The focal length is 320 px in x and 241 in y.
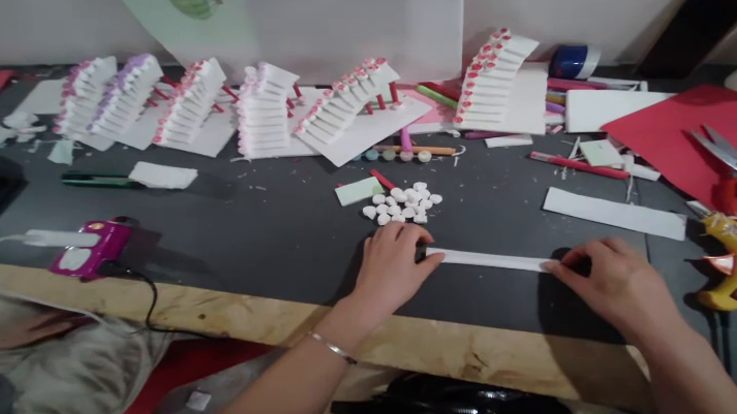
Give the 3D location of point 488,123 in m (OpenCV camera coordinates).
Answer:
(0.174, -0.160, 0.456)

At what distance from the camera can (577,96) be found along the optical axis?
0.46m

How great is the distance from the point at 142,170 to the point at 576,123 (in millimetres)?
644

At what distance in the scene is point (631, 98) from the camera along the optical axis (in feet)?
1.47

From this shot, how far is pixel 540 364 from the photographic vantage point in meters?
0.34

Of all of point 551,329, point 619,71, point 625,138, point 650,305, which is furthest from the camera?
point 619,71

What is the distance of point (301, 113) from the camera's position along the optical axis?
54.7 centimetres

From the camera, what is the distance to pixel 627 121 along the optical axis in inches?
17.01

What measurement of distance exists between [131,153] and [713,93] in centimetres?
92.6

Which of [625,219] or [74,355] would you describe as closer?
[625,219]

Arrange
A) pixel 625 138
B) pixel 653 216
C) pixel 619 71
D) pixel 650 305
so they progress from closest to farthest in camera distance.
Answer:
pixel 650 305 → pixel 653 216 → pixel 625 138 → pixel 619 71

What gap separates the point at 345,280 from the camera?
41.3 centimetres

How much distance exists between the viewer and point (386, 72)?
0.46m

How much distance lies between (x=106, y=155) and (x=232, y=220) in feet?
1.03

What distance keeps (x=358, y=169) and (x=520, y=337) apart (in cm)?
34.4

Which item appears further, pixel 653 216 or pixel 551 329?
pixel 653 216

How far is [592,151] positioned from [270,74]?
49.3 cm

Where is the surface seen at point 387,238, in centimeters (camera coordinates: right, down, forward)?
(2.3, 4.8, 37.2)

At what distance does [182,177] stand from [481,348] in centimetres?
50.6

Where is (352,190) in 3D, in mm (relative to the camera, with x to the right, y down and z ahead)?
(-22, -31, 465)

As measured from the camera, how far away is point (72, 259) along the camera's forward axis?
0.47 metres

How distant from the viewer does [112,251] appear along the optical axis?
0.48 meters
